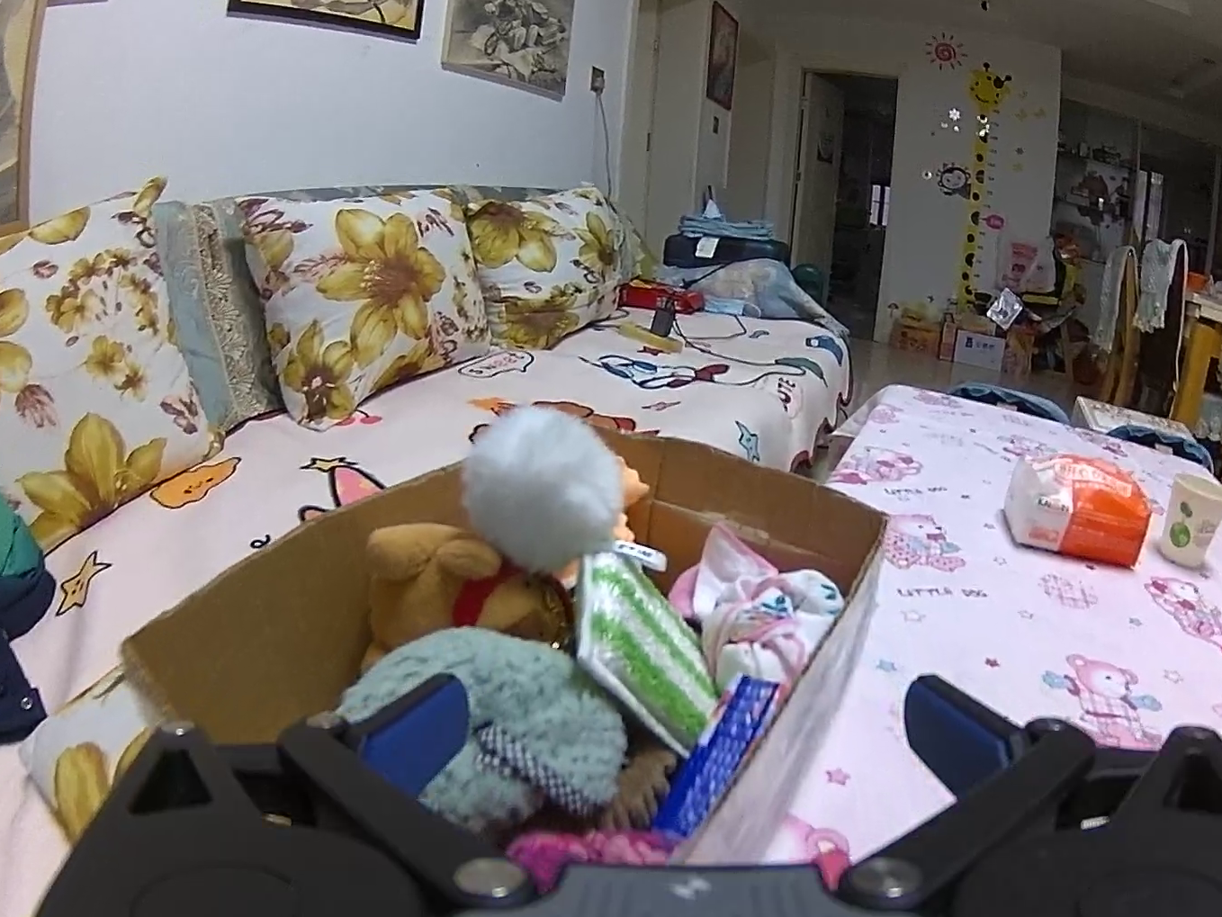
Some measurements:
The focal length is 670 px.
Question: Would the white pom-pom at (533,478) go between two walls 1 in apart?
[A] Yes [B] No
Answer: B

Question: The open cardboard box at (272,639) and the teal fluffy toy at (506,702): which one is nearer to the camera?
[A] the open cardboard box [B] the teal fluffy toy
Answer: B

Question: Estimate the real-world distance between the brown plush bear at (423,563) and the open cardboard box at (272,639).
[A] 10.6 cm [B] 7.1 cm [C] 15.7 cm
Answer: B

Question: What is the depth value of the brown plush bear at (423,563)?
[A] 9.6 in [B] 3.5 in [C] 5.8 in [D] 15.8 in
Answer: A

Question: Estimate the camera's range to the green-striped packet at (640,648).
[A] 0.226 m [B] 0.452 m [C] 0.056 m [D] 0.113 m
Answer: A

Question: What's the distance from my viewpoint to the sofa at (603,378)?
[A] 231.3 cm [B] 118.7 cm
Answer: B

